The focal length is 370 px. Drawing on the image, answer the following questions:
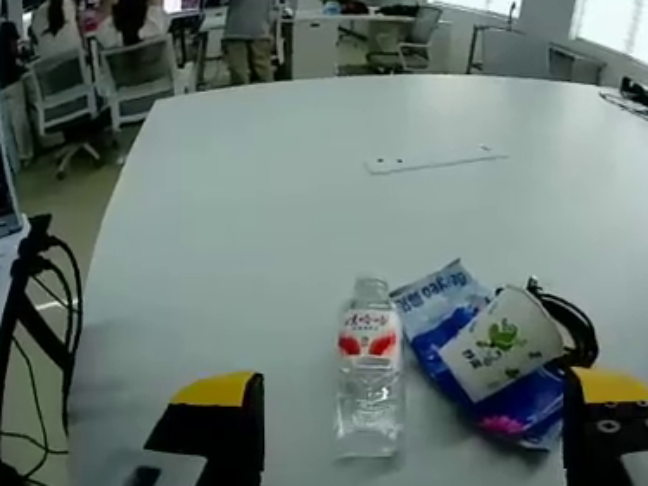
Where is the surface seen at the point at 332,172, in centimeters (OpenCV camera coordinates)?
(1.2, -11.3, 58.2)

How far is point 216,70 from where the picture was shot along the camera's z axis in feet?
9.50

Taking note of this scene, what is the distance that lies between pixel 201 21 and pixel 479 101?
2909mm

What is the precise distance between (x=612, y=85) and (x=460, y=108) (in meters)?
2.21

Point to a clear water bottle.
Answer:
[370,367]

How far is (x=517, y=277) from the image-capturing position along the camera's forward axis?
1.262 feet

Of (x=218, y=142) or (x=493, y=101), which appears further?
(x=493, y=101)

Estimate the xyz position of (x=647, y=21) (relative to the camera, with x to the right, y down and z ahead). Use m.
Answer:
(2.155, -1.564, 1.421)

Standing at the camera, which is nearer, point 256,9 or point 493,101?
point 493,101

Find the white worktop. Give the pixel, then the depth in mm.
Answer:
(299, 203), 516 mm

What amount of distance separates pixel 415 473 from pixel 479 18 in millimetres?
4098

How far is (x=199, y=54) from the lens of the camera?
269.7cm

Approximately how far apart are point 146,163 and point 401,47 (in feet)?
9.67

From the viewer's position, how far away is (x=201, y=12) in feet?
8.79

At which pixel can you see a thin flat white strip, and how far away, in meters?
(434,161), 0.606 meters

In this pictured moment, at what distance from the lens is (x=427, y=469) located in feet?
0.77

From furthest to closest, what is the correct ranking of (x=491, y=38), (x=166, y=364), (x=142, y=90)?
(x=142, y=90) → (x=491, y=38) → (x=166, y=364)

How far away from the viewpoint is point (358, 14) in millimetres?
3029

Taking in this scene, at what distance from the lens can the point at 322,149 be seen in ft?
2.11

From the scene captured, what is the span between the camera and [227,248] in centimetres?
44.5

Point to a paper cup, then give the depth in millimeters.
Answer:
(503, 338), 227 millimeters
